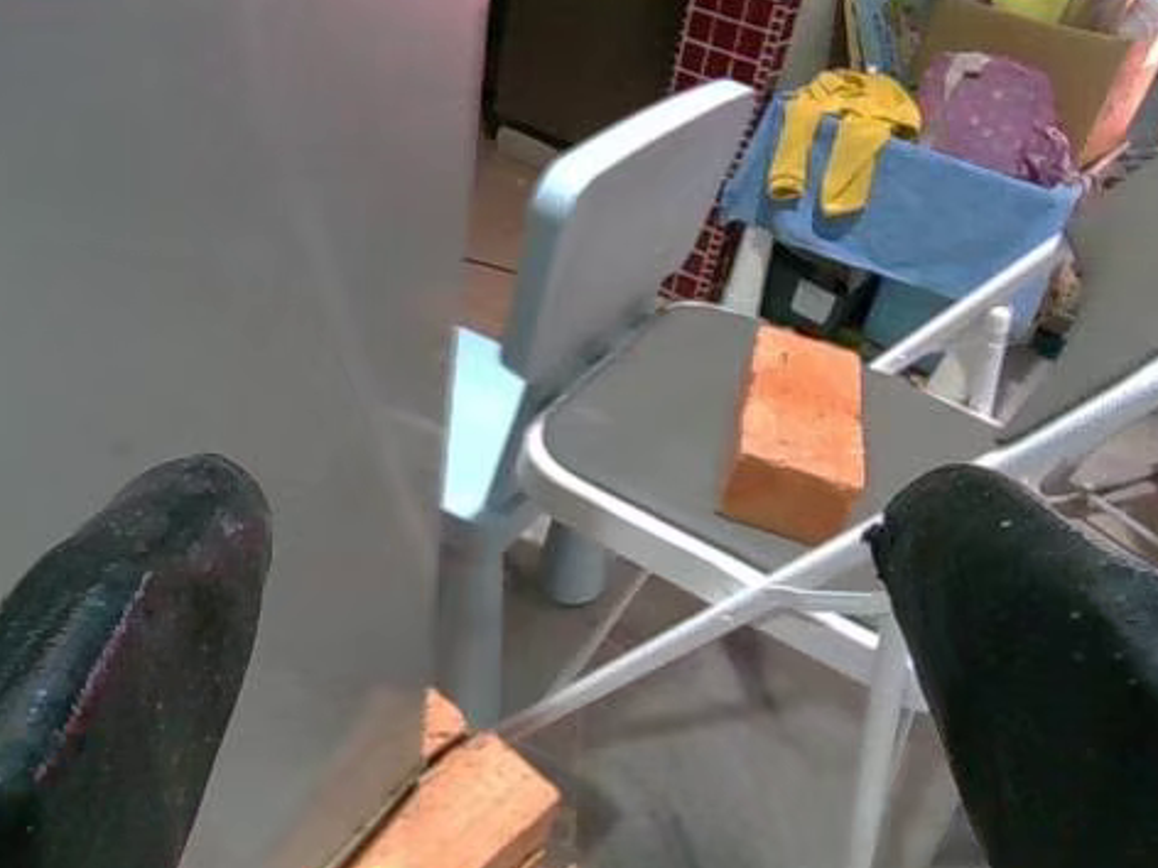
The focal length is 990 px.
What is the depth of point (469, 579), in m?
0.937
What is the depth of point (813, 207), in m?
1.613
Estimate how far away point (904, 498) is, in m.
0.104
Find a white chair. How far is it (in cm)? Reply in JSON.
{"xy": [697, 410], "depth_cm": 85.2}
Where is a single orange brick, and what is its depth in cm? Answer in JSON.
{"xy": [796, 430], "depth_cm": 76.0}
